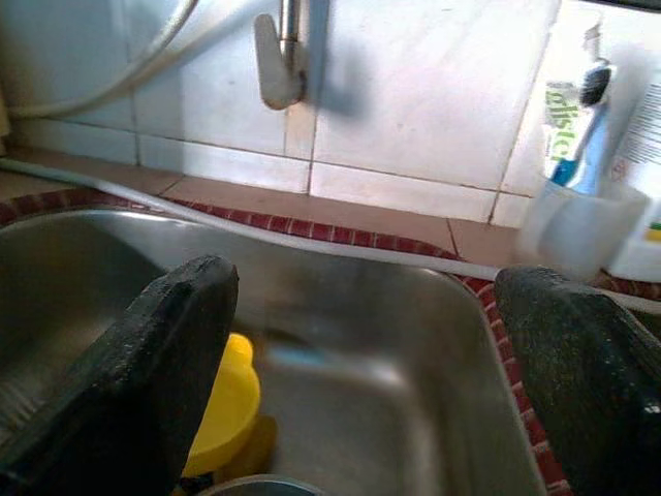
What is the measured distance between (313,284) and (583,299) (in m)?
0.315

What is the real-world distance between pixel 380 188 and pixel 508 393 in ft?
0.790

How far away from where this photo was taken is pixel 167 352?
6.5cm

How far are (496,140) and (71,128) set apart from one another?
43.5cm

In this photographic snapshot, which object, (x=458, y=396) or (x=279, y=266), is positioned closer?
(x=458, y=396)

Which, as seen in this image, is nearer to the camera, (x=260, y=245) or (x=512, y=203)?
(x=260, y=245)

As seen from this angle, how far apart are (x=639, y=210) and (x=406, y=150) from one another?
19.8 centimetres

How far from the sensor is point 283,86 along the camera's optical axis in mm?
324

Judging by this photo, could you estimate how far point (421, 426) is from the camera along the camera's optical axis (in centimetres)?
35.3

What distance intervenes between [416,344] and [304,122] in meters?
0.235

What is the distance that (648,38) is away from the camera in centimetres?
33.8

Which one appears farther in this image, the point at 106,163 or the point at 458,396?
the point at 106,163

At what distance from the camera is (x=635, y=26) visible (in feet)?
1.103

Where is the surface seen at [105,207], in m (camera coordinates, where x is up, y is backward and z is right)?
(0.032, -0.379, -0.204)

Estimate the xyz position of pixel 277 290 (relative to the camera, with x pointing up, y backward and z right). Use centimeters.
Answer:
(-4.6, -39.2, -4.9)

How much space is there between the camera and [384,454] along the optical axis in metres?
0.349

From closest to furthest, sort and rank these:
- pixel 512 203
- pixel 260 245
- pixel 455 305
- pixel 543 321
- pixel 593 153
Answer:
pixel 543 321 → pixel 593 153 → pixel 455 305 → pixel 260 245 → pixel 512 203

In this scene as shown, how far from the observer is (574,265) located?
0.320 meters

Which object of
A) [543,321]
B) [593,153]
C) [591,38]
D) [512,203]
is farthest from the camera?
[512,203]

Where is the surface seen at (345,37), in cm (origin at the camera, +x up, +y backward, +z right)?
(18.1, -36.8, 1.4)

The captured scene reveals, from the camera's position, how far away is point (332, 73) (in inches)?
15.09

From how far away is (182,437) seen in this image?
72mm

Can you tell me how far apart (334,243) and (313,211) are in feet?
0.194
